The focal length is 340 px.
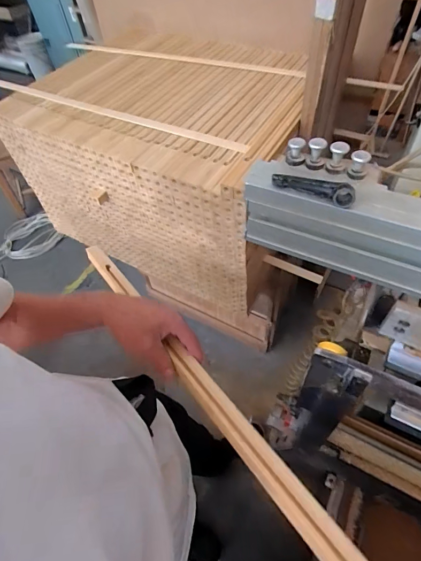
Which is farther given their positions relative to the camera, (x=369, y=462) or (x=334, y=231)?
(x=369, y=462)

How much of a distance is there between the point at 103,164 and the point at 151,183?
0.150 metres

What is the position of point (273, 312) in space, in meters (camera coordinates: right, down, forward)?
(0.239, 0.119, 1.304)

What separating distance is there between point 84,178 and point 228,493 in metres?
1.203

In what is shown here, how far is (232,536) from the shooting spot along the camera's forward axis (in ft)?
4.025

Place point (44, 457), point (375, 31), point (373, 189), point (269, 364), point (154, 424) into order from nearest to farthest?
point (44, 457) < point (373, 189) < point (154, 424) < point (375, 31) < point (269, 364)

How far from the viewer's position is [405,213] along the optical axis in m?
0.354

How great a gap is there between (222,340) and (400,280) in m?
1.362

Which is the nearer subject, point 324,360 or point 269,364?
point 324,360

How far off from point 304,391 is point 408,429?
0.195 m

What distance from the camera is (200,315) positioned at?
5.477 feet

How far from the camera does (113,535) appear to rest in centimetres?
26.8

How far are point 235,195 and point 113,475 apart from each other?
451 millimetres

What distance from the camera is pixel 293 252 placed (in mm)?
451

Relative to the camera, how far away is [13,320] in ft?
1.400

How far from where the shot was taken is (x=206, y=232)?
0.752 m

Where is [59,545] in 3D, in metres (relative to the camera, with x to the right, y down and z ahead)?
(-0.089, 0.156, 0.210)

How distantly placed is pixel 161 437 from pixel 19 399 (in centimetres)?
29.8

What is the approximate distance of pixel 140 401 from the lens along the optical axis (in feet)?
1.761

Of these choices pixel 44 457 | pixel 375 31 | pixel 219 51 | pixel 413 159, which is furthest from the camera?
pixel 219 51

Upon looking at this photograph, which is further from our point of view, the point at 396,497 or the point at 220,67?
the point at 220,67

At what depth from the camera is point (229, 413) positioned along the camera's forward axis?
0.389 m

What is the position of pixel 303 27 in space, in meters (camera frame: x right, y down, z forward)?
(0.322, -0.882, 1.137)
